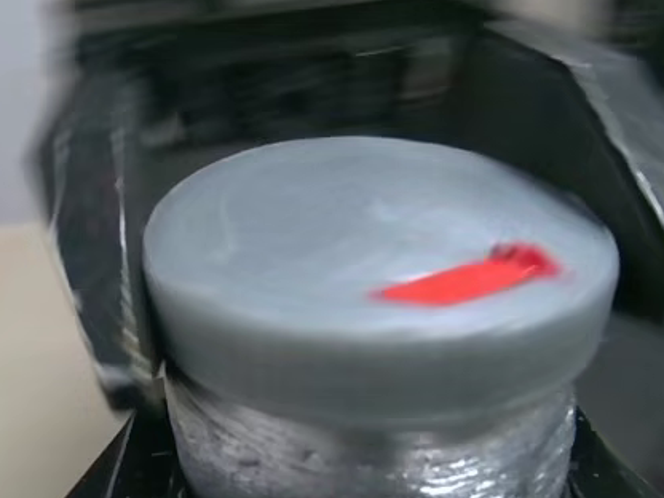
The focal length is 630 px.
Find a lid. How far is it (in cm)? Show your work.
Position in the image: (288, 254)
Endpoints: (147, 282), (615, 282)
Span in the image = 615 - 147 = 468 px
Actual span ~ 4.2 cm
Distance from the camera = focal length * actual span / span in the image = 630 * 4.2 / 468 = 5.7 cm
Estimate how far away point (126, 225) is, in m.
0.060
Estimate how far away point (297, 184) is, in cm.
6.8
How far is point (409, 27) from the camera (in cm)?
9.6
